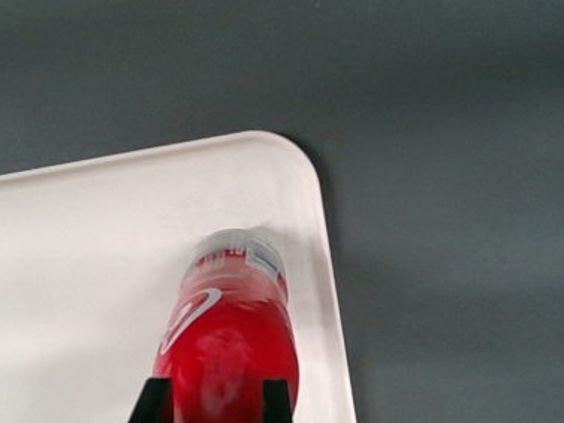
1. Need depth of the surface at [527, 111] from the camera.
Close to 12.2 inches.
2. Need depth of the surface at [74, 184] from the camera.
Close to 12.5 inches.
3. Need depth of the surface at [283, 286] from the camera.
Close to 10.2 inches.
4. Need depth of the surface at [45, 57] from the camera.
Close to 12.3 inches.
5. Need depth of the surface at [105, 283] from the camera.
Close to 12.7 inches.
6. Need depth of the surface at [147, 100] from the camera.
Close to 12.4 inches.
